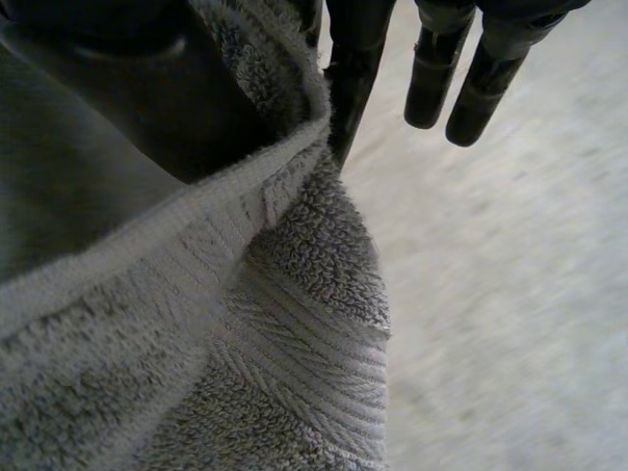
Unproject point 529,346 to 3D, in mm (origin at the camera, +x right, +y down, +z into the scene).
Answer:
(291, 150, 558)

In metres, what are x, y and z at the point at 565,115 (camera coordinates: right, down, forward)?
(0.372, -0.178, 0.612)

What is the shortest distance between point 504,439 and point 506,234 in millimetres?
273

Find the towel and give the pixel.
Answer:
(235, 331)

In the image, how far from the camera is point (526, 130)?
61.1 centimetres

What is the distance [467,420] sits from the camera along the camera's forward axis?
0.54 m

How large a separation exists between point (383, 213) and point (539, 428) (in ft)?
1.15

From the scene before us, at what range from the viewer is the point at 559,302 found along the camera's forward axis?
0.57 m

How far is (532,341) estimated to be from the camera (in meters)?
0.56

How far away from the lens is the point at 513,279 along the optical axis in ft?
1.89

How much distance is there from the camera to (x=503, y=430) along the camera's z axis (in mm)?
539

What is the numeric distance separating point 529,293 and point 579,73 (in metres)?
0.34

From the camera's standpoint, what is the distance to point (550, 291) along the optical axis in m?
0.57

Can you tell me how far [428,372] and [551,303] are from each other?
7.64 inches

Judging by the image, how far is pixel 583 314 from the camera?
22.05 inches
